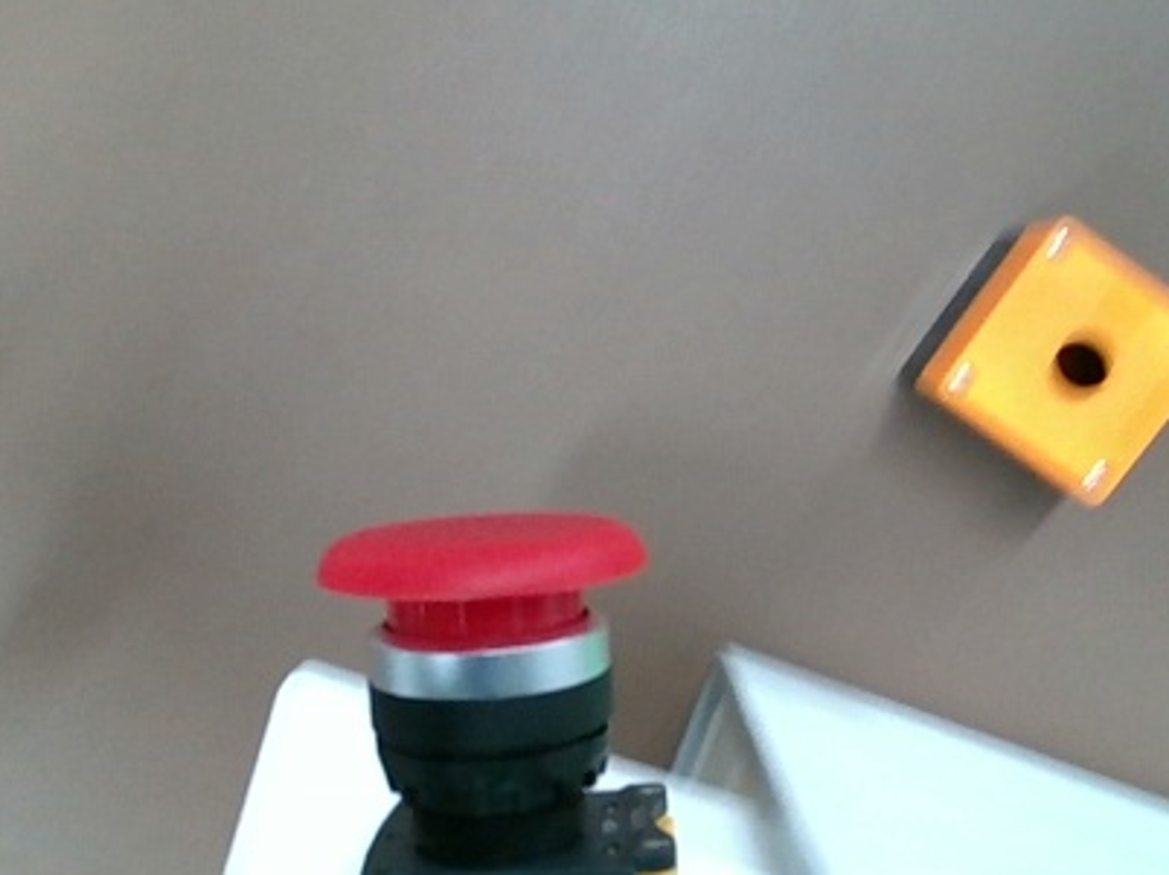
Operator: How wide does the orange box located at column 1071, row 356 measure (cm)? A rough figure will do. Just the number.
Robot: 8
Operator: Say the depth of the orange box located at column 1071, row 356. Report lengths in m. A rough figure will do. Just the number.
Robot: 0.41
